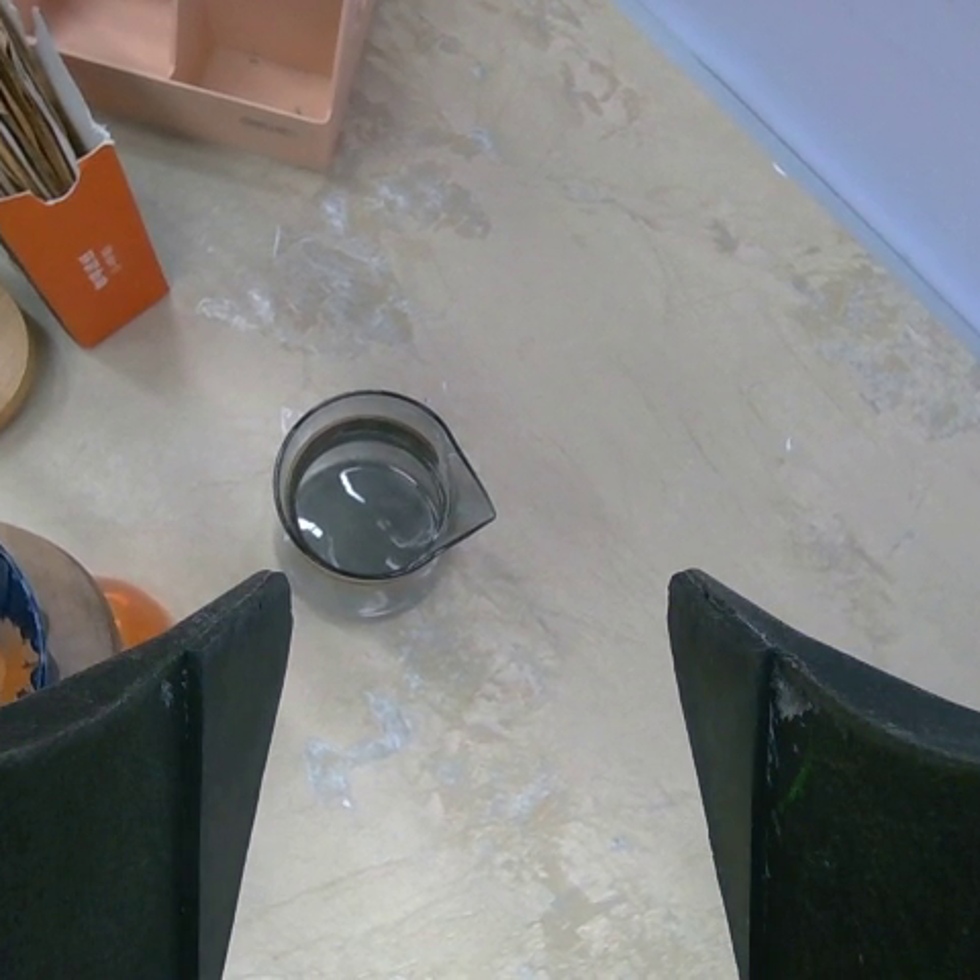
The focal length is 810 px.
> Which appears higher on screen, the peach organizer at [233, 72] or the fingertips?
the peach organizer at [233, 72]
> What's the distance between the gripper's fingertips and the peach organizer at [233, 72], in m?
0.431
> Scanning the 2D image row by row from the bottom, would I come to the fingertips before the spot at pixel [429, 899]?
no
